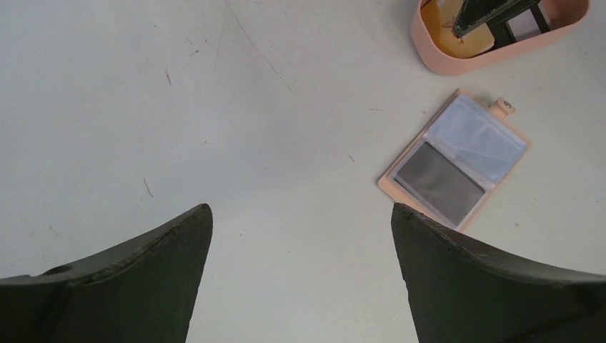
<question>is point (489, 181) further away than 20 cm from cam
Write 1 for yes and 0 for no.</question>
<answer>1</answer>
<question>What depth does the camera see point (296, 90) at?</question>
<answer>It's roughly 37.6 cm from the lens.</answer>
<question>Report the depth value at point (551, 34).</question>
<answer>About 33.7 cm.</answer>
